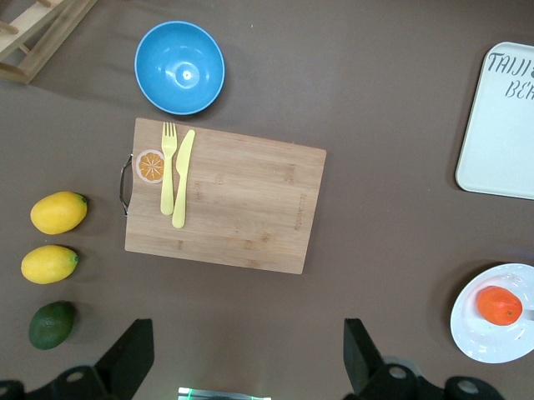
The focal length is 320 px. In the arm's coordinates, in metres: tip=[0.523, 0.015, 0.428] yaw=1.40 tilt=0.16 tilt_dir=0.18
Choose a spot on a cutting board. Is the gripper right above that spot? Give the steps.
Cutting board: at (253, 187)
Going straight down, the gripper lands at: (250, 181)
Offset right in the image ≈ 0.005 m
Offset up in the image ≈ -0.010 m
Image right, in the arm's axes = (cos(yaw), sin(yaw)) = (cos(1.40), sin(1.40)) = (0.170, 0.985)
Image up, in the arm's axes = (-sin(yaw), cos(yaw)) = (-0.985, 0.170)
Move = offset right · image right + offset up · image up = 0.005 · (0.170, 0.985) + (-0.010) · (-0.985, 0.170) = (0.011, 0.003) m
Goal = tip + move = (0.523, 0.015) + (0.011, 0.003) = (0.534, 0.018) m
Length of the move = √(0.011² + 0.003²) = 0.011 m
Lined up (within 0.02 m)? 0.011 < 0.02, so yes
